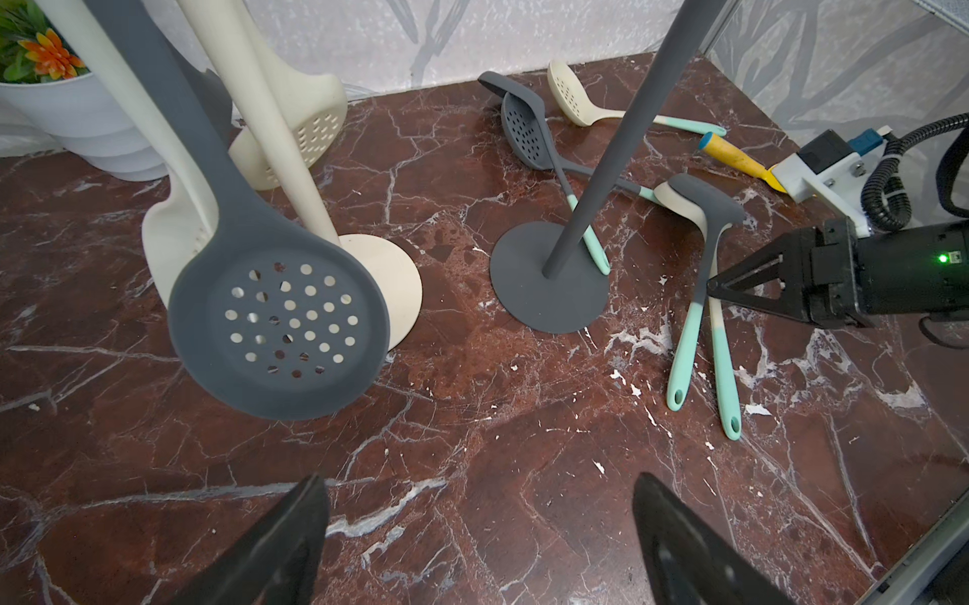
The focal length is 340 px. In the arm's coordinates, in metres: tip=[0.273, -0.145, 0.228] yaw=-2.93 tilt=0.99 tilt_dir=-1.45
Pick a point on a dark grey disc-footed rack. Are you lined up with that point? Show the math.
Dark grey disc-footed rack: pixel (551, 282)
Where the gripper would land if lowered straight down: (446, 502)
Gap right in the image ≈ 0.108 m
Gap up in the image ≈ 0.206 m
Image right, in the arm's axes = (cos(yaw), sin(yaw)) = (cos(-2.93), sin(-2.93)) = (-0.978, -0.210)
Image up, in the arm's axes = (-sin(yaw), cos(yaw)) = (0.210, -0.978)
Move = gap right × image right + gap up × image up = 0.108 × (-0.978, -0.210) + 0.206 × (0.210, -0.978) = (-0.062, -0.224) m
New position = tip + move = (0.273, -0.145) + (-0.062, -0.224) = (0.211, -0.369) m
Length of the move = √((-0.062)² + (-0.224)²) = 0.232 m
Lined up (within 0.02 m)? 0.232 ≥ 0.02, so no
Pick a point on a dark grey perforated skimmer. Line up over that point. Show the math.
Dark grey perforated skimmer: pixel (277, 320)
Where the gripper would land if lowered straight down: (446, 502)
Gap right in the image ≈ -0.102 m
Gap up in the image ≈ 0.078 m
Image right, in the arm's axes = (cos(yaw), sin(yaw)) = (cos(-2.93), sin(-2.93)) = (-0.978, -0.210)
Image up, in the arm's axes = (-sin(yaw), cos(yaw)) = (0.210, -0.978)
Move = gap right × image right + gap up × image up = -0.102 × (-0.978, -0.210) + 0.078 × (0.210, -0.978) = (0.116, -0.055) m
New position = tip + move = (0.273, -0.145) + (0.116, -0.055) = (0.389, -0.200) m
Length of the move = √(0.116² + (-0.055)²) = 0.128 m
Lined up before moving (within 0.02 m)? 0.128 ≥ 0.02, so no
